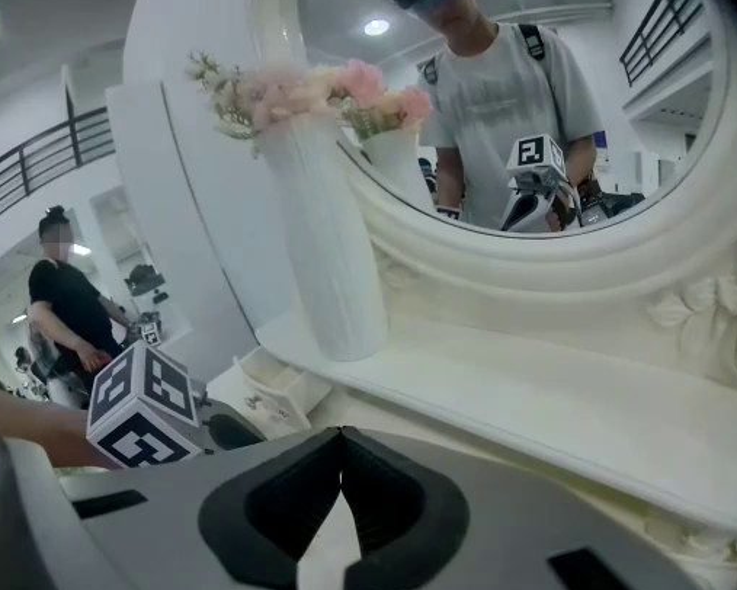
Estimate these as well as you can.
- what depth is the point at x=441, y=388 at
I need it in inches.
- Around 6.8 inches.
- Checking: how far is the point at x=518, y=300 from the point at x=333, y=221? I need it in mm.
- Looks like 179 millimeters.
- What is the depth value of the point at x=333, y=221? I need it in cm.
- Looks like 19.4 centimeters.
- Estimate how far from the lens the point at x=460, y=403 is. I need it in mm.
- It's roughly 156 millimeters from the lens.
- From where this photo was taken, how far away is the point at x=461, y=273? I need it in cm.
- It's roughly 20.6 centimeters from the lens.
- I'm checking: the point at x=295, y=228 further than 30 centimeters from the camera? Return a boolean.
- false
